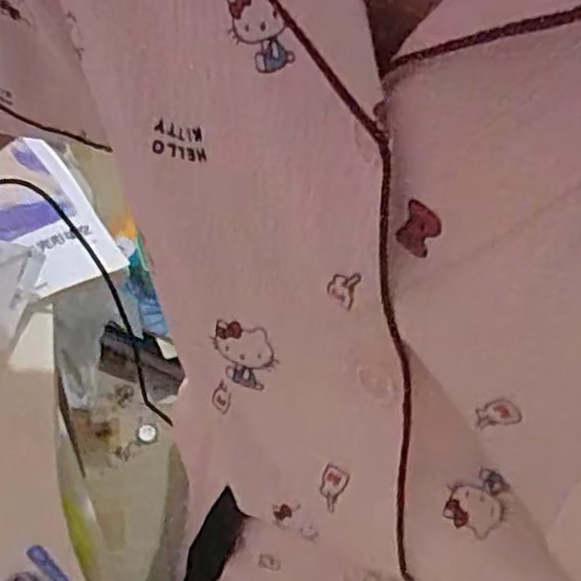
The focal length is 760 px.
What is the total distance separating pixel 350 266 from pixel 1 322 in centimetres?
51.9

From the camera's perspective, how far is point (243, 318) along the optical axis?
270 millimetres

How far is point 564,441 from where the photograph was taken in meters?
0.225

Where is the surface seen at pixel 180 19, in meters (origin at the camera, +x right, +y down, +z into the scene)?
(-0.034, -0.083, 0.229)

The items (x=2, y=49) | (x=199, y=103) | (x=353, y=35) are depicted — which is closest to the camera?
(x=353, y=35)

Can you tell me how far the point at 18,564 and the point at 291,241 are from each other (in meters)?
0.455

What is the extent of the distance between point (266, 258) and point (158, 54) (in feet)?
0.247

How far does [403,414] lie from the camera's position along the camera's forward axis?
265 mm

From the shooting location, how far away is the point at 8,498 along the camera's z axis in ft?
1.994

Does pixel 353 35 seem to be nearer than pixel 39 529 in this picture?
Yes

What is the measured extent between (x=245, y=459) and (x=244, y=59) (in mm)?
176

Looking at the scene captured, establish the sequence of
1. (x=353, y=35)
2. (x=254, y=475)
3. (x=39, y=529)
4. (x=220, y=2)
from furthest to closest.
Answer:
1. (x=39, y=529)
2. (x=254, y=475)
3. (x=220, y=2)
4. (x=353, y=35)

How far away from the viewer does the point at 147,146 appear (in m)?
0.254

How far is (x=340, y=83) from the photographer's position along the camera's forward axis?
0.617 feet

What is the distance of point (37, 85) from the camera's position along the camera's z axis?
38.0 centimetres

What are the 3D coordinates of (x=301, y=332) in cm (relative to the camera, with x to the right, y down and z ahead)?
(0.3, 1.4, 26.2)

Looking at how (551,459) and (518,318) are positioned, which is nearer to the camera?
(518,318)

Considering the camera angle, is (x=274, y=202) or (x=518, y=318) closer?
(x=518, y=318)

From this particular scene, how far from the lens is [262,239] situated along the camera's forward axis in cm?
25.0

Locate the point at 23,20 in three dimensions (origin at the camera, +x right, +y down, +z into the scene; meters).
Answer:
(-0.127, -0.129, 0.346)

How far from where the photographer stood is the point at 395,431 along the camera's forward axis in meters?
0.269

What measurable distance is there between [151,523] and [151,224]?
1.278 meters

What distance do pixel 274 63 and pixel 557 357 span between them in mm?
107
